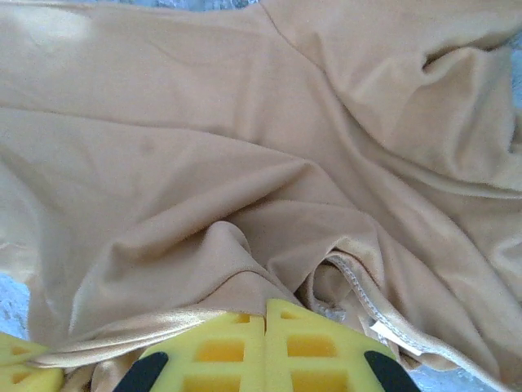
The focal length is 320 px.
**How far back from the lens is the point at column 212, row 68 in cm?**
~20.2 centimeters

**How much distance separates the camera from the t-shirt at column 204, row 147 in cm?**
~19.6 centimeters

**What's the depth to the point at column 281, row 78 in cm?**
~18.8 centimeters

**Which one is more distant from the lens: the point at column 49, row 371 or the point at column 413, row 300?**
The point at column 413, row 300

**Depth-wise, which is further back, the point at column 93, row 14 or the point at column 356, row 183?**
The point at column 93, row 14

